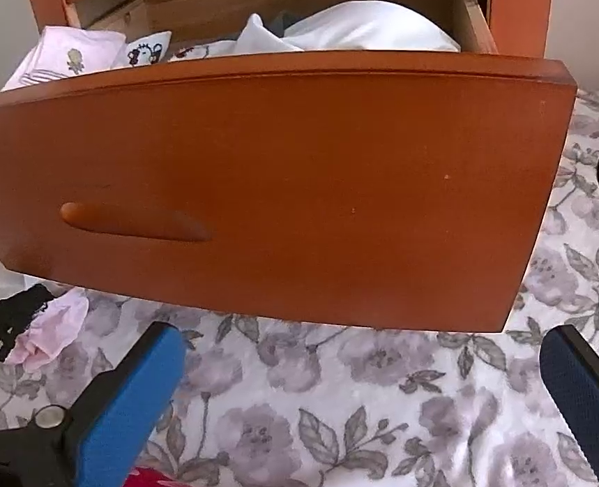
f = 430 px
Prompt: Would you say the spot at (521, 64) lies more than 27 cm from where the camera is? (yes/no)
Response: no

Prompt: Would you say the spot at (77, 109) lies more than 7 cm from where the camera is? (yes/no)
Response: yes

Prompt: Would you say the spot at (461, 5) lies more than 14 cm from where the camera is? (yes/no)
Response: yes

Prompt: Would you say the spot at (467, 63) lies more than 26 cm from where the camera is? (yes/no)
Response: no

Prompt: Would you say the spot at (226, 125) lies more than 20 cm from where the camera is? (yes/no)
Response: no

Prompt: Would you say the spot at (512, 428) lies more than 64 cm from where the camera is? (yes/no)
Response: no

